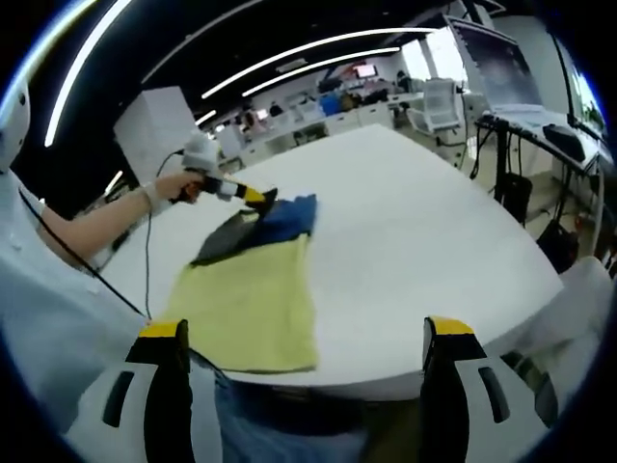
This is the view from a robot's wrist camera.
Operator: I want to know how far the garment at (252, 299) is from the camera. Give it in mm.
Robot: 312 millimetres
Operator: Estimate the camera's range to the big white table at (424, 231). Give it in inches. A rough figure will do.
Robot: 11 inches
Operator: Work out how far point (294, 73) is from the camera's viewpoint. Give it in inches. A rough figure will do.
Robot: 192 inches
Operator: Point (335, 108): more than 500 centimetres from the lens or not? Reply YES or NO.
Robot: NO
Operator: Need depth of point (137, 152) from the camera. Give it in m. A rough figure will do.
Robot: 2.38 metres
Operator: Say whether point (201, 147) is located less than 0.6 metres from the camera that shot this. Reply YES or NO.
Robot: YES
